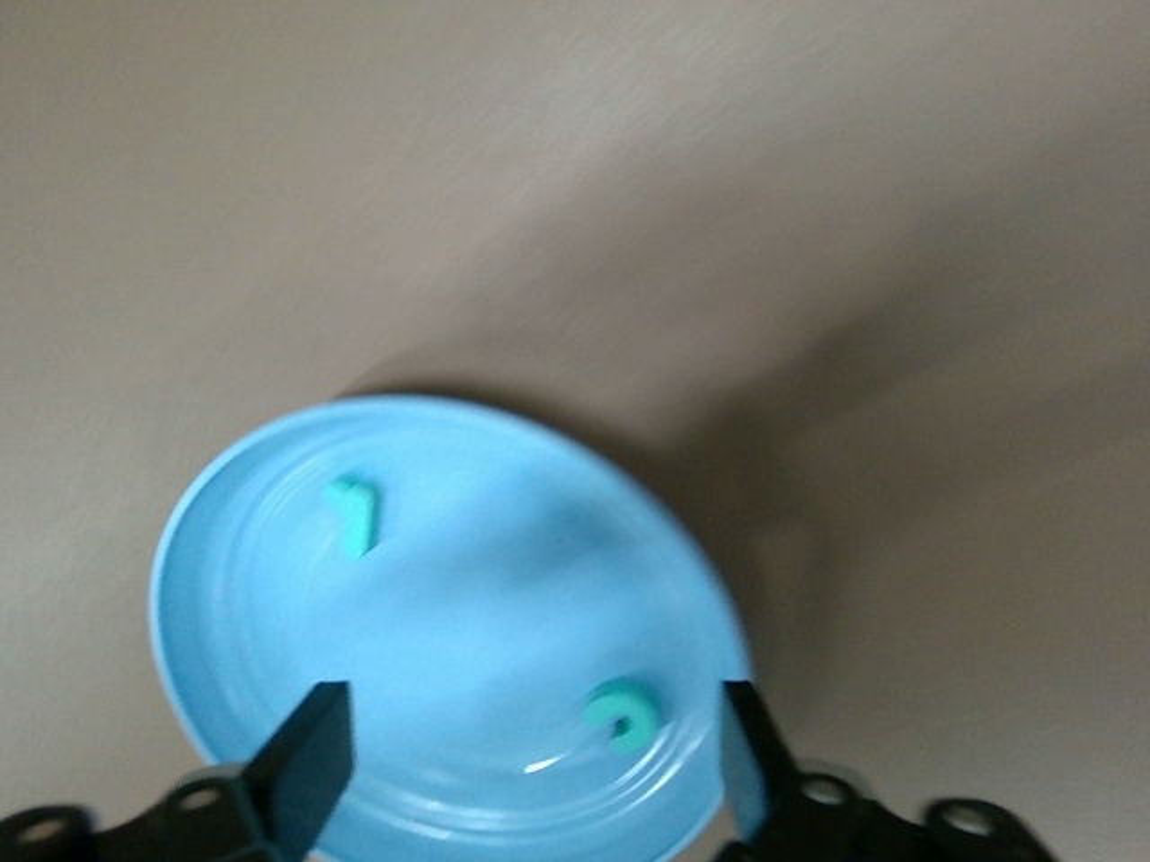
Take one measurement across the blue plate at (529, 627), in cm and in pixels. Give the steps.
Physical span ≈ 19.2 cm
Opposite edges: (153, 628), (737, 628)
Span in pixels = 737 − 153 = 584 px
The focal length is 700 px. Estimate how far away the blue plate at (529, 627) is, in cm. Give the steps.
Depth = focal length × physical span / span in pixels = 700 × 19.2 / 584 = 23.0 cm
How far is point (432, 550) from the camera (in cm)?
22.8
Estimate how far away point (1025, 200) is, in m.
0.174
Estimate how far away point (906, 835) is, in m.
0.103
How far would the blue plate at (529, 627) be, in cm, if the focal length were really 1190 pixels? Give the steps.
Depth = focal length × physical span / span in pixels = 1190 × 19.2 / 584 = 39.1 cm
